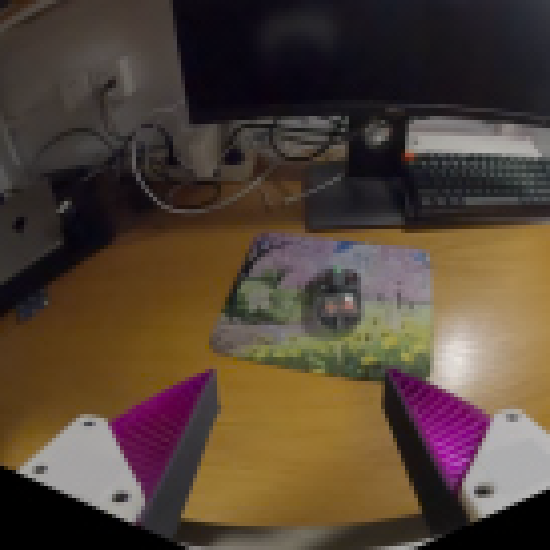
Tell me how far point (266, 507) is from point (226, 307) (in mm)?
259

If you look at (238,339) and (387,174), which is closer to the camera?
(238,339)

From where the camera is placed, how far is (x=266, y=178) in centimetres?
65.3

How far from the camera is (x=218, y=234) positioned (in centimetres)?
55.9

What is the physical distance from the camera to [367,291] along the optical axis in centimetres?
45.5

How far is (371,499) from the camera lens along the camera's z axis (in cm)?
28.5

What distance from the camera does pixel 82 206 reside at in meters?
0.588

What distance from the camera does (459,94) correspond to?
379 millimetres

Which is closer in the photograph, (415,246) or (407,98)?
(407,98)

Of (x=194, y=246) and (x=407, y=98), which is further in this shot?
(x=194, y=246)

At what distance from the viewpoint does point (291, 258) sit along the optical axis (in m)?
0.506

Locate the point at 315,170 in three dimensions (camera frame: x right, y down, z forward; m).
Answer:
(0.074, -0.196, 0.637)

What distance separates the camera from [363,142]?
55.6cm

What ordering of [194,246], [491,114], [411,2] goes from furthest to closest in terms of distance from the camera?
[194,246], [491,114], [411,2]

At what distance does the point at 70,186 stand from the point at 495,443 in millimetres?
811

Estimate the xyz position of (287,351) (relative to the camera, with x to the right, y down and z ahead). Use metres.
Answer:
(0.013, 0.090, 0.410)

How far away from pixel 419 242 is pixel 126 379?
0.458 m

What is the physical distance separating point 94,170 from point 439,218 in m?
0.722

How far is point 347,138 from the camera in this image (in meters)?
0.535

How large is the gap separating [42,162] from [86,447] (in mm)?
948

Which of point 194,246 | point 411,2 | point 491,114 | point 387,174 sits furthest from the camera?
point 387,174

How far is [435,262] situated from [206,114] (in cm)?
38.6

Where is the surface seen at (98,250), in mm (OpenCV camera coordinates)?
(-310, -36, 559)
